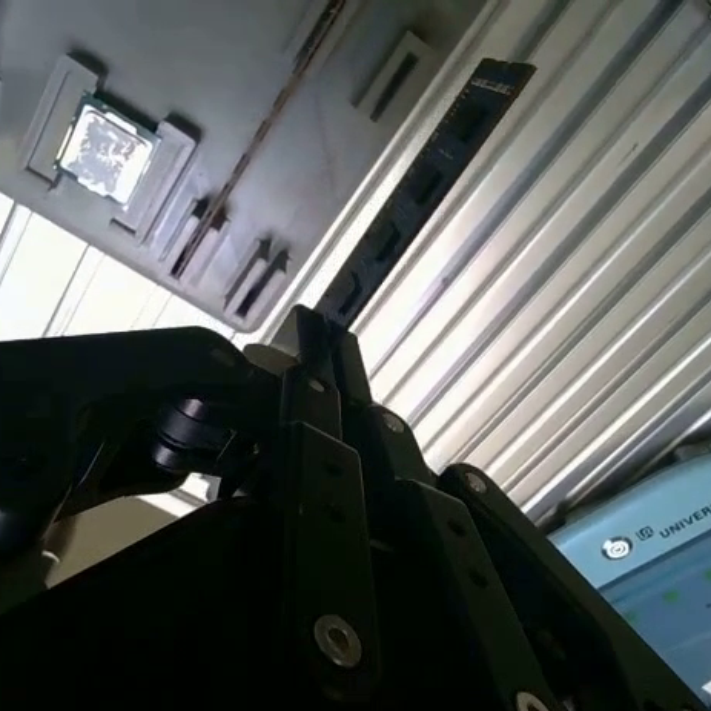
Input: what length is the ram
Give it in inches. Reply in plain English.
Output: About 3 inches, I think.
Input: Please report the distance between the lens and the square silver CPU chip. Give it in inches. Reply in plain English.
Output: Roughly 10 inches.
